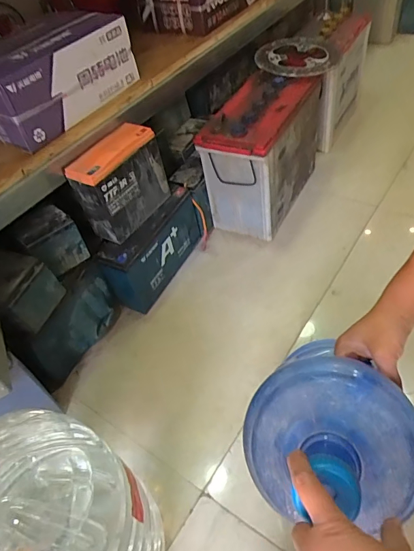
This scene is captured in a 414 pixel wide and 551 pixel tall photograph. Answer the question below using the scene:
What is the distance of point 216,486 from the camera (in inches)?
26.45

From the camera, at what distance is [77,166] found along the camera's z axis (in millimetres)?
718

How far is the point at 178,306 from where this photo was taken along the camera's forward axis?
0.894 m

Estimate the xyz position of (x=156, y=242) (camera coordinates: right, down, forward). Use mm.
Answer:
(-110, -72, 877)

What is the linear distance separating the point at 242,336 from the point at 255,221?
301mm

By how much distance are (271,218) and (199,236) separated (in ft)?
0.644

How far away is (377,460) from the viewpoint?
0.399m

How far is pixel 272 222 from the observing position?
3.327 ft

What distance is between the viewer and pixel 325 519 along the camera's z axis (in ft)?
0.949

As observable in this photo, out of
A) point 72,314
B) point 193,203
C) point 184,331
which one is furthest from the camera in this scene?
point 193,203

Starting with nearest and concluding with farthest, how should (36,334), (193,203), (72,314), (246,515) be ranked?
(246,515) → (36,334) → (72,314) → (193,203)

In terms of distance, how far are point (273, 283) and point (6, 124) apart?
614mm

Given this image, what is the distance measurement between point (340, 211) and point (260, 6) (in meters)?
0.597

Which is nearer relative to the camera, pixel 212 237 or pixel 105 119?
pixel 105 119

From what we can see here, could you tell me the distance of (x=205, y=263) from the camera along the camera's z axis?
0.974 metres

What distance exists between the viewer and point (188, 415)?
0.758m

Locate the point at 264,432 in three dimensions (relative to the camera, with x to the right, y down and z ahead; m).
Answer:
(0.063, 0.172, 0.442)

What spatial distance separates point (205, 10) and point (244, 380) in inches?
33.22

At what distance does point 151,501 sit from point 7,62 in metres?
0.746

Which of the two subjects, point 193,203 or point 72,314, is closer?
point 72,314

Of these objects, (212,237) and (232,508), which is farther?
(212,237)

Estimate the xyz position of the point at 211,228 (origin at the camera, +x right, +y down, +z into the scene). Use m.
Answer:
(0.012, -0.123, 1.057)

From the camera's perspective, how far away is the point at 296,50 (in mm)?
1049
